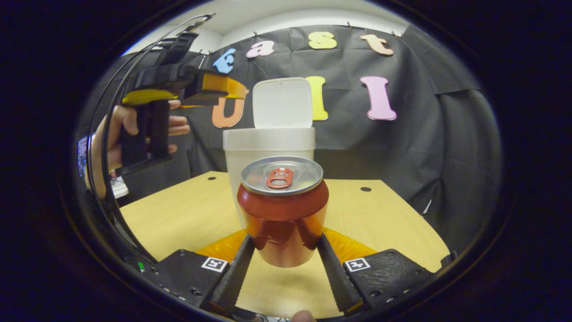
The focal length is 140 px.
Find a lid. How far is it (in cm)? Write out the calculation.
Pixel: (277, 175)
Opposite edges: (241, 175), (322, 175)
Size in pixels = 322 − 241 = 81 px
Real size ≈ 5.4 cm
Depth = focal length × real size ÷ size in pixels = 140 × 5.4 ÷ 81 = 9.3 cm
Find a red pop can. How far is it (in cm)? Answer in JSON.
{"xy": [283, 195], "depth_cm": 7.9}
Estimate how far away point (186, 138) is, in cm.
97.3
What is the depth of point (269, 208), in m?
0.080
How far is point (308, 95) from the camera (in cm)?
38.2
